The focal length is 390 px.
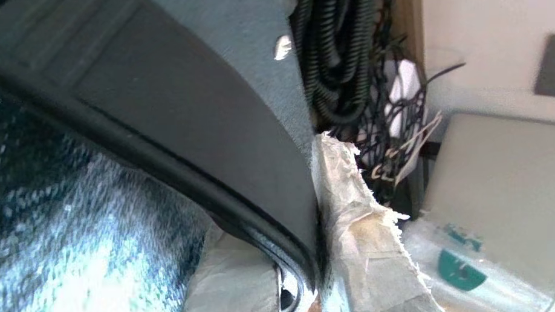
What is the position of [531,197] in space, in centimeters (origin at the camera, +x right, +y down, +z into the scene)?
(54.1, 8.9, 85.2)

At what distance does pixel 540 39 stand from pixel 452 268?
45.1 cm

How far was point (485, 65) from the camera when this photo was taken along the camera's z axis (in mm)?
835

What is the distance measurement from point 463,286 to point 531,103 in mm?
438

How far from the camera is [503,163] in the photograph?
0.906 meters

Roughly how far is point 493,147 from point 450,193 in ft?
0.508

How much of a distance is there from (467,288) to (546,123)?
450 millimetres

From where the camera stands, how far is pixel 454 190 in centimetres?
91.5

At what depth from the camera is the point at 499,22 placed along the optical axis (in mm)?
743

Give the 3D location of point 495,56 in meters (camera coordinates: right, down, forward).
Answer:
(0.435, -0.199, 0.807)

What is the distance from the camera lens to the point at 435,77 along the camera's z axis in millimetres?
913

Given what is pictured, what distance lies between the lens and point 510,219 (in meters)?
0.844

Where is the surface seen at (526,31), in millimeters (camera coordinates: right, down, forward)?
(451, -227, 736)

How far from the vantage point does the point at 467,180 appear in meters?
0.916

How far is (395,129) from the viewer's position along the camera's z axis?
0.811 m

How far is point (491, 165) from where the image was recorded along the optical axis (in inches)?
36.01
